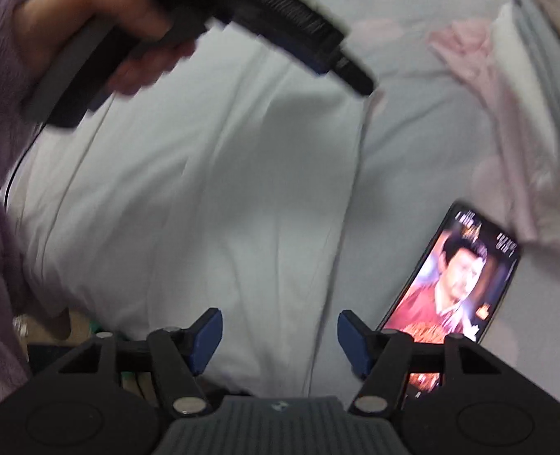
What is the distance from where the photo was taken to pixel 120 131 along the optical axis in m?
0.330

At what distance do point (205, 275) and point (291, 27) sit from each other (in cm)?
18.7

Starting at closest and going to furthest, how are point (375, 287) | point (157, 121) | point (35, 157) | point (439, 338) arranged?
1. point (439, 338)
2. point (375, 287)
3. point (157, 121)
4. point (35, 157)

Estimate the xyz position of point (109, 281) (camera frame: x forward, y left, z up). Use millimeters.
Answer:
(262, 164, -50)

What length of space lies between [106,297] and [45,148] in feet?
1.024

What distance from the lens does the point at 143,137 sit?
0.311 meters

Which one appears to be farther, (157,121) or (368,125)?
(157,121)

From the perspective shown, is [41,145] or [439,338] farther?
[41,145]

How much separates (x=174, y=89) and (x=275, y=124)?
0.156 metres

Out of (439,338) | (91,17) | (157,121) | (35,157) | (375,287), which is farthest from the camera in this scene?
(35,157)

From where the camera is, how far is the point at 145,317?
241 mm

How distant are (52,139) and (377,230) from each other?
49.1 centimetres

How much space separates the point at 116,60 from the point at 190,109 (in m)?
0.190

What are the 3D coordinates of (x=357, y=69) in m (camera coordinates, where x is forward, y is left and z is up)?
(0.169, -0.047, 0.097)

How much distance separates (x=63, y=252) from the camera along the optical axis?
0.289 m

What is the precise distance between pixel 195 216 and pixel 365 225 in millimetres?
141

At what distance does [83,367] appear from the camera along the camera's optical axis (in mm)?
66

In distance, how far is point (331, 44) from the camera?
0.137 meters

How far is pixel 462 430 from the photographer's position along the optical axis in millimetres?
42

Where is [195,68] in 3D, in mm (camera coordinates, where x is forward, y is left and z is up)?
(347, 107, 203)

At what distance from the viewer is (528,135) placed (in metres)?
0.163

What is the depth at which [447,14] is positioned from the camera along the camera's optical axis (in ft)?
1.004

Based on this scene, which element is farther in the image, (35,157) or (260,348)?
(35,157)
